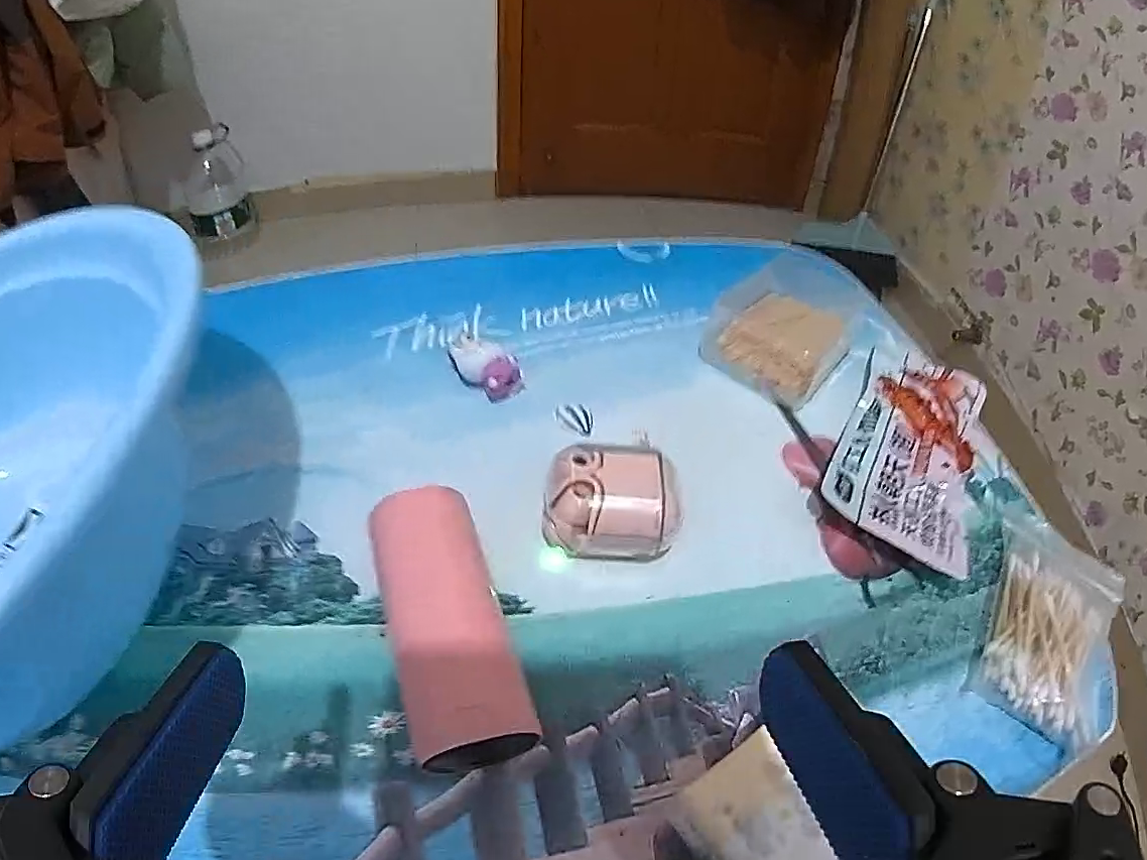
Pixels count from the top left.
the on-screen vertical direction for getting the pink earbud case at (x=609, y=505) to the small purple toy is up
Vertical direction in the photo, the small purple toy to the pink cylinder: down.
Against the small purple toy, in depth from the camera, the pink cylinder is closer.
